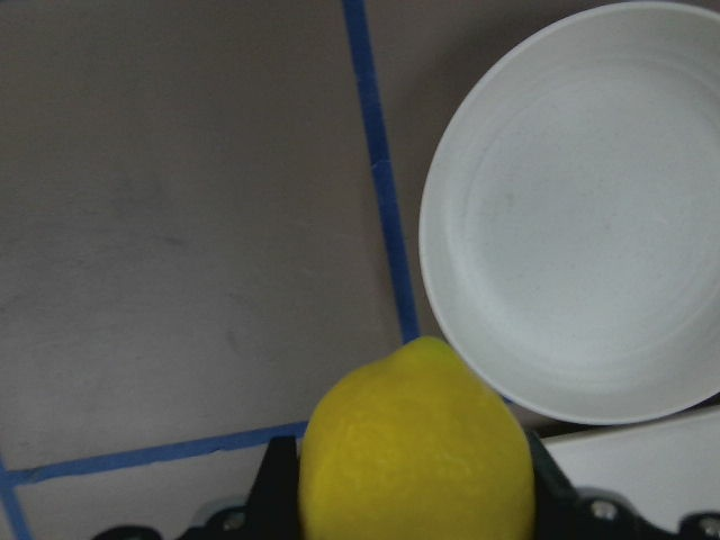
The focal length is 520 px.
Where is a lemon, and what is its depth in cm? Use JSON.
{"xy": [416, 452], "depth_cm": 11.2}
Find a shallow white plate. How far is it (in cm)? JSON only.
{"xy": [570, 213], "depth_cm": 26.2}
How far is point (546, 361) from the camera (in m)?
0.274
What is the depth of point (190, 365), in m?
0.277
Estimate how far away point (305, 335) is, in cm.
27.6
